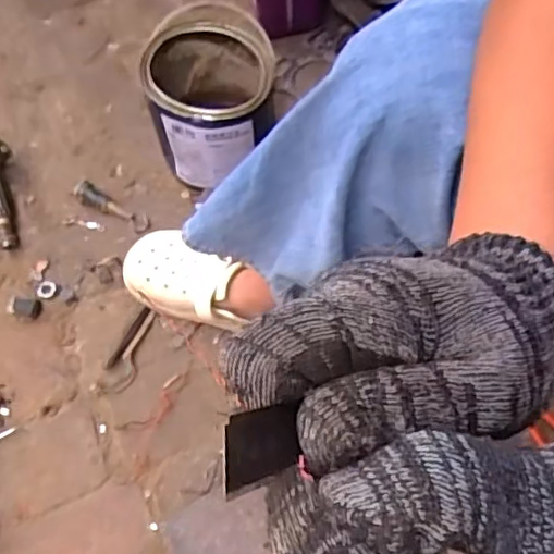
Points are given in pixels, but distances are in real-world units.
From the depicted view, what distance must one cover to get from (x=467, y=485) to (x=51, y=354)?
0.738 metres

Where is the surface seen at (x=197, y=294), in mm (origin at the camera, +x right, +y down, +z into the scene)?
(-91, 23, 766)

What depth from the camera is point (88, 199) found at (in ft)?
2.881

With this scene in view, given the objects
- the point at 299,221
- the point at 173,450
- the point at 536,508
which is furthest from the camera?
the point at 173,450

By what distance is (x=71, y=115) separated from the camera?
3.173 feet

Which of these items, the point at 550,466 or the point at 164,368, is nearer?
the point at 550,466

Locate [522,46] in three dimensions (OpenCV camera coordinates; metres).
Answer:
(0.108, -0.099, 0.308)

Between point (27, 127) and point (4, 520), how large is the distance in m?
0.530

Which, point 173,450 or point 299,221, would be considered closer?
point 299,221

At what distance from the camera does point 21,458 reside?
75.2cm

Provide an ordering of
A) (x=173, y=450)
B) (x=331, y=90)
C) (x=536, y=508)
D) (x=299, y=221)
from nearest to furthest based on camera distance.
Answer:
1. (x=536, y=508)
2. (x=331, y=90)
3. (x=299, y=221)
4. (x=173, y=450)

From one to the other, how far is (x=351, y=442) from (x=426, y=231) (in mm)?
308

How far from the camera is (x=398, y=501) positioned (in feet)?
0.493

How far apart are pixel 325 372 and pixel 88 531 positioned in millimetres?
647

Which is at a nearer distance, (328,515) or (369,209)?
(328,515)

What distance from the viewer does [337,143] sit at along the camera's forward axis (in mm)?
433

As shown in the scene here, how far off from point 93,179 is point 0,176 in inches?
4.90

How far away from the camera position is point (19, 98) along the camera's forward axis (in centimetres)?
97.5

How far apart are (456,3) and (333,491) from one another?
31.6 centimetres

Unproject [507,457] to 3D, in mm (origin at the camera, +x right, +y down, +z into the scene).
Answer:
(56, 44, 159)

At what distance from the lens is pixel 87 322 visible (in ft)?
2.728

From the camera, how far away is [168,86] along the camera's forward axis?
35.01 inches

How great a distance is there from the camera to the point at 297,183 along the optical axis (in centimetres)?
52.2
